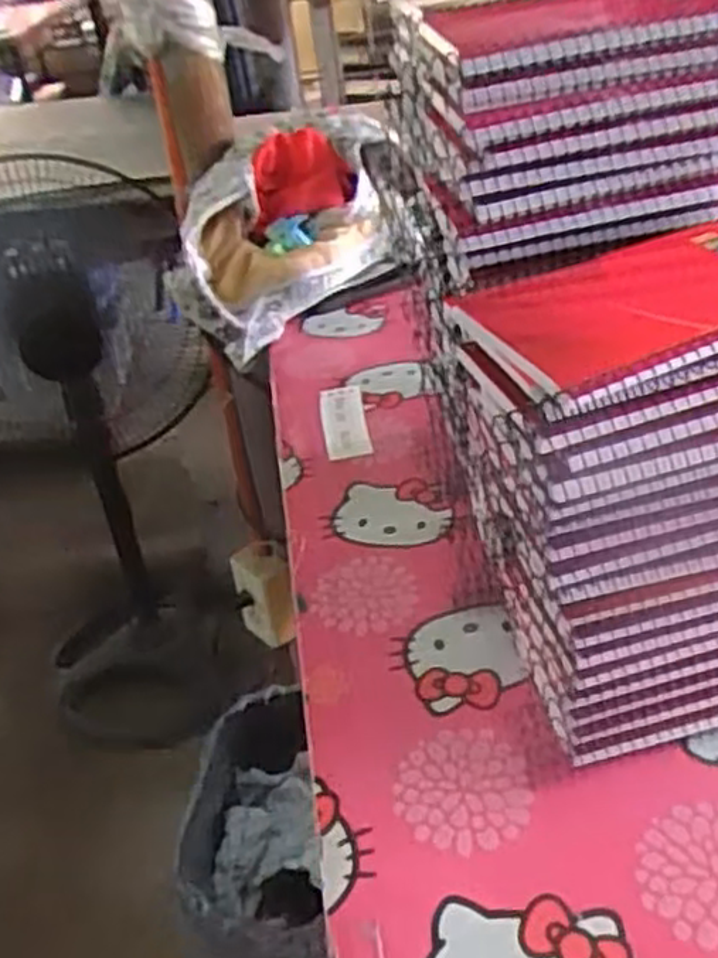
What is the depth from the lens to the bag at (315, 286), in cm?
91.0
